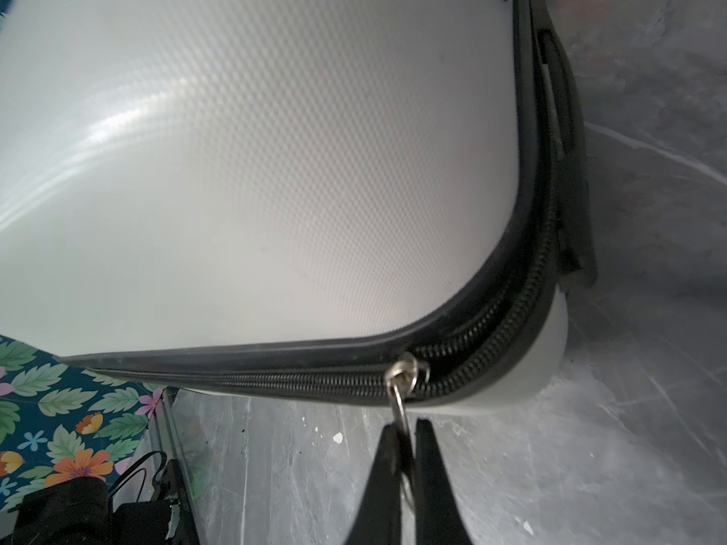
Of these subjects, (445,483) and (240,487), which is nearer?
(445,483)

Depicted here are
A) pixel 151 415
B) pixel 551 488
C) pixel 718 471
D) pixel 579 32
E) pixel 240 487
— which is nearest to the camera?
pixel 718 471

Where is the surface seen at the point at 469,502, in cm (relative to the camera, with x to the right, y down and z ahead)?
(6.9, 13.8, 19.2)

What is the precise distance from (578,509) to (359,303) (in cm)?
17.7

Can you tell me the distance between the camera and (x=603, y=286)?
0.170 meters

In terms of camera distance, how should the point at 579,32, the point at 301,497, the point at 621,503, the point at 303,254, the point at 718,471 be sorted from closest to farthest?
the point at 303,254 < the point at 718,471 < the point at 621,503 < the point at 579,32 < the point at 301,497

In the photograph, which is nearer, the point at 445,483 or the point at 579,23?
the point at 445,483

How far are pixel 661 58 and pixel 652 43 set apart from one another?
0.018 meters

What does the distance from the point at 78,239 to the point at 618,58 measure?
32.9 centimetres

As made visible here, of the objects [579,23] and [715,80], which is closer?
[715,80]

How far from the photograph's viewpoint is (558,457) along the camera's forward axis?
163 millimetres

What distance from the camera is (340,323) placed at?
7.9 cm

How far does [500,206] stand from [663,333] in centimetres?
15.8

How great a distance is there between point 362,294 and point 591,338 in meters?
0.171

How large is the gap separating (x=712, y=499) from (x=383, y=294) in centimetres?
17.9

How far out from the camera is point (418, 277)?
66mm

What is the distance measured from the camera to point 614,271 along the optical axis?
0.551 ft

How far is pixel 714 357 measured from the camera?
0.413 ft

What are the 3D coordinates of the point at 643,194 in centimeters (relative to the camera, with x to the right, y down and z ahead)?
(17.8, -4.6, 16.9)

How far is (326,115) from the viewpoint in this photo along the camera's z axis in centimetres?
5.0

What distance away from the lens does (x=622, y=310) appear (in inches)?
6.27

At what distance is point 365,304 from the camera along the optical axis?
7.2 centimetres

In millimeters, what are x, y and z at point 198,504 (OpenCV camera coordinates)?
(-213, 288, 450)
